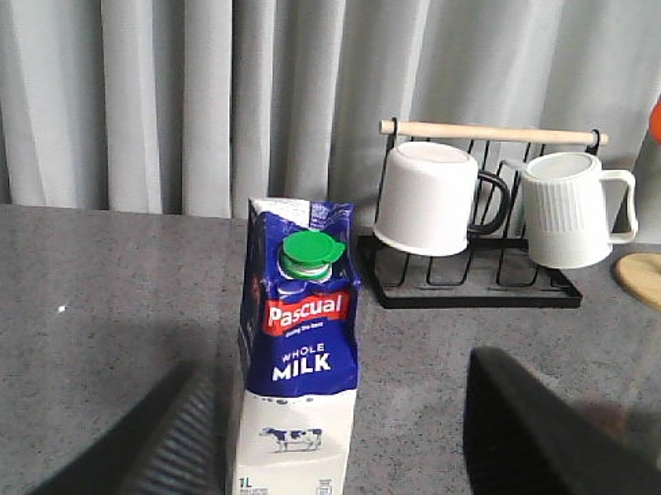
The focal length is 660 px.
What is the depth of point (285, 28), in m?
0.731
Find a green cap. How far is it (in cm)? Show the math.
Position in the image: (308, 254)
Endpoints: (281, 254), (340, 254)
Apparent span = 340 - 281 = 59 px
Physical span: about 3.3 cm
Depth = focal length * physical span / apparent span = 660 * 3.3 / 59 = 36.9 cm
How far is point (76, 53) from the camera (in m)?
0.717
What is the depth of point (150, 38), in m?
0.704
